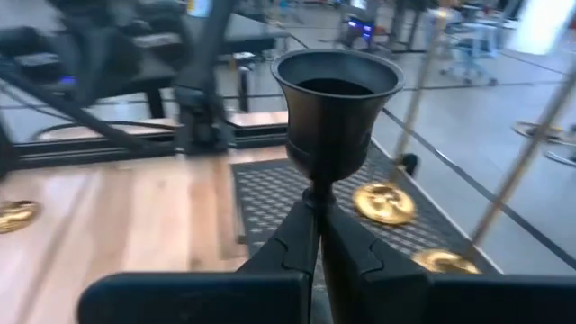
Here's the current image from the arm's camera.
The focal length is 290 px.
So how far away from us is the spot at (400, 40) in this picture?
454.7 cm
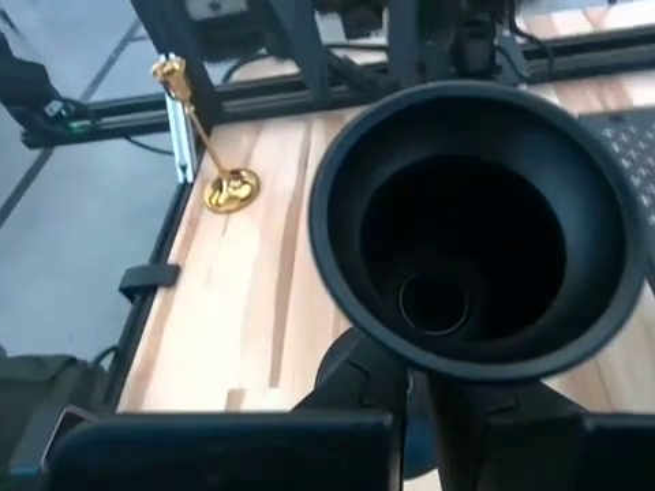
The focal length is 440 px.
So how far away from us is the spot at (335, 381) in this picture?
6.8 cm
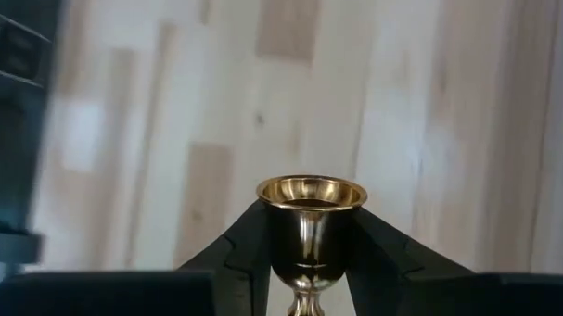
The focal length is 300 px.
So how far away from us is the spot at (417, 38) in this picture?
18.7 cm
